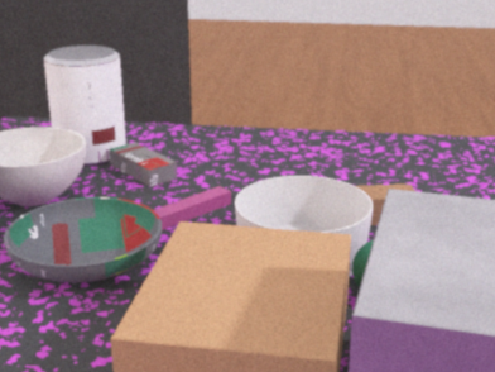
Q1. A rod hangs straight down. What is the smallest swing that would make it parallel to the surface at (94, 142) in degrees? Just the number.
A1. 0

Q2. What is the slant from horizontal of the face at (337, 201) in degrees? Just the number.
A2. 84

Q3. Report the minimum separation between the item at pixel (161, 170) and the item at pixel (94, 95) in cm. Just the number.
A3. 0.4

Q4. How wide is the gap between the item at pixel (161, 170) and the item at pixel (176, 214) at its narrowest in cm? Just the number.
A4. 6.4

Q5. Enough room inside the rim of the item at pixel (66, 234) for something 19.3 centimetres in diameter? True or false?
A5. False.

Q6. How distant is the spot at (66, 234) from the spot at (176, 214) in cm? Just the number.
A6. 9.3

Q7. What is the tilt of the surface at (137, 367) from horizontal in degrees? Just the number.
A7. 90

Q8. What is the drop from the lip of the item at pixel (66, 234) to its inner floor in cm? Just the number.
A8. 2.6

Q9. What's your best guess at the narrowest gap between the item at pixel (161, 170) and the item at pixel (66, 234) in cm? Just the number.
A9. 9.3

